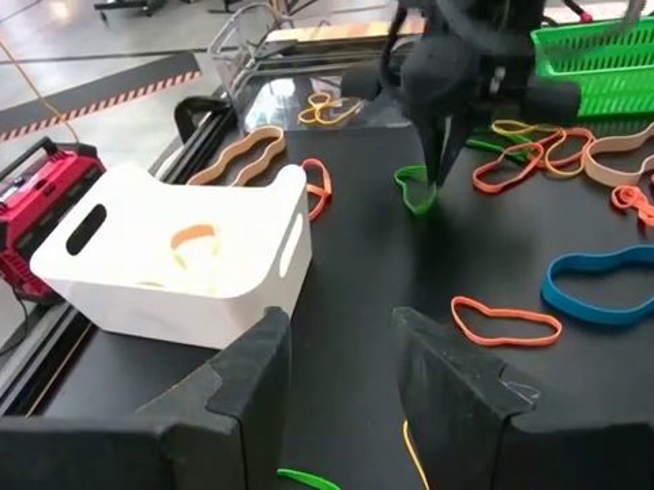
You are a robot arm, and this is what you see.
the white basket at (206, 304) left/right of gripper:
left
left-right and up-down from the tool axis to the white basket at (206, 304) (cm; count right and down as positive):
-7.3, 7.6
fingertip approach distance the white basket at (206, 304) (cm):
16.0
